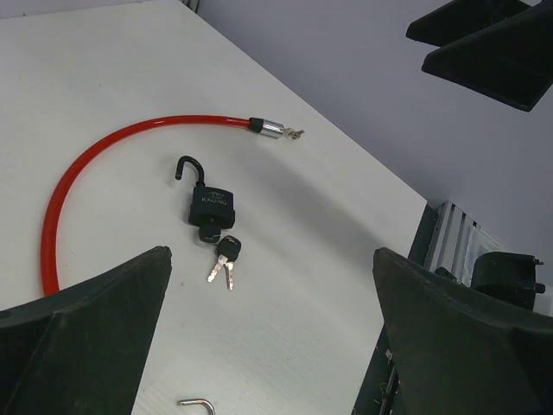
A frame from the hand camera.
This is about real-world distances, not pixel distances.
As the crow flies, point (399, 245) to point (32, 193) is 0.525m.
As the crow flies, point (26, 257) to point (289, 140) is 0.423m.
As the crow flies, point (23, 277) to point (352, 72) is 0.640m.
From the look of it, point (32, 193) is 0.358m from the camera.
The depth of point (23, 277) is 0.310m.
